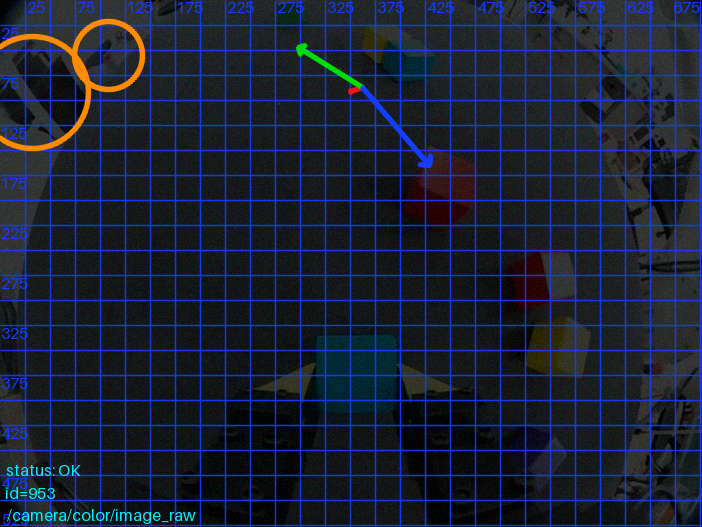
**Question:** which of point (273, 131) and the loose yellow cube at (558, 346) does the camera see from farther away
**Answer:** point (273, 131)

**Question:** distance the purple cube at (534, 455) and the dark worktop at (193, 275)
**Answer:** 21.9 centimeters

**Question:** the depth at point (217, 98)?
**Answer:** 16.5 centimeters

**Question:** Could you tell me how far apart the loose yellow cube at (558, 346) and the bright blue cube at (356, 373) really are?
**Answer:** 11.6 centimeters

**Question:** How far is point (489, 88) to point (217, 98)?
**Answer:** 25.8 centimeters

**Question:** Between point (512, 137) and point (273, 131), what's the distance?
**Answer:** 19.9 centimeters

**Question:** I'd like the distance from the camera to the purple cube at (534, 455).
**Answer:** 9.4 centimeters

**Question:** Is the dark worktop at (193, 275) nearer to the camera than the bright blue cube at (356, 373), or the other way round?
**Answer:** the bright blue cube

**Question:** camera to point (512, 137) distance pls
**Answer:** 18.6 centimeters

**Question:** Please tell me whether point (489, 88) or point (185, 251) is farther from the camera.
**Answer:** point (489, 88)

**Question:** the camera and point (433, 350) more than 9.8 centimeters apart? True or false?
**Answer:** true

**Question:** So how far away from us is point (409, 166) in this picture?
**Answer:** 16.1 centimeters

